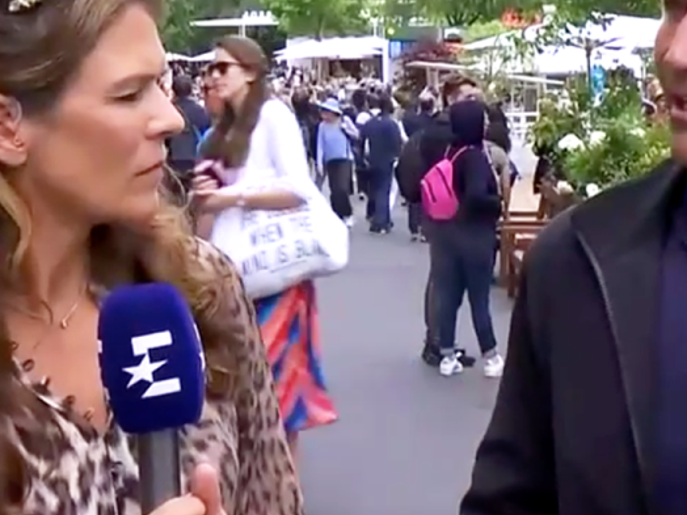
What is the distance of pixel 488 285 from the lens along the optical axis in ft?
39.2

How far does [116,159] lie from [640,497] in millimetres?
777

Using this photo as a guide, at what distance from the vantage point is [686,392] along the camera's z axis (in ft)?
7.46

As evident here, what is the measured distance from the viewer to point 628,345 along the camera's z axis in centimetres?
231

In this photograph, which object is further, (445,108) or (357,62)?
(357,62)

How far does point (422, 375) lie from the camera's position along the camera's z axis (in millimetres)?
12156

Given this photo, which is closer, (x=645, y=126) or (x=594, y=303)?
(x=594, y=303)

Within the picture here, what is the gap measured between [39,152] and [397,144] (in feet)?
71.0

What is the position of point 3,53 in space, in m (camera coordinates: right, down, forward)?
(-0.42, -0.25, 2.28)

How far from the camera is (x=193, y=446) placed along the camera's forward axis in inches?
92.1

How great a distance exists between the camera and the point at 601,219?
8.01ft

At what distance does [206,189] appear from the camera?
23.6ft

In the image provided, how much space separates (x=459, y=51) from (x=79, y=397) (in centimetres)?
3573

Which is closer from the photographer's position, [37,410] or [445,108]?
[37,410]

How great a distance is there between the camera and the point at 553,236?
2464 millimetres

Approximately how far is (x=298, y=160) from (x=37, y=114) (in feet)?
16.5

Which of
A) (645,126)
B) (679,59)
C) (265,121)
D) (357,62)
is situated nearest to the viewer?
(679,59)

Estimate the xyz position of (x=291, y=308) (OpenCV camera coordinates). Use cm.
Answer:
(-21, 21, 740)

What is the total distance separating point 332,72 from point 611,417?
68.5 metres

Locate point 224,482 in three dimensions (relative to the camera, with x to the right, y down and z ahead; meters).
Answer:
(-0.15, 0.29, 2.39)

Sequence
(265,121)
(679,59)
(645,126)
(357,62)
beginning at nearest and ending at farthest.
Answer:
(679,59) → (265,121) → (645,126) → (357,62)

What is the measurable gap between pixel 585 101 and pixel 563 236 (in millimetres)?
15542

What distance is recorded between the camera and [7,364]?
7.50 feet
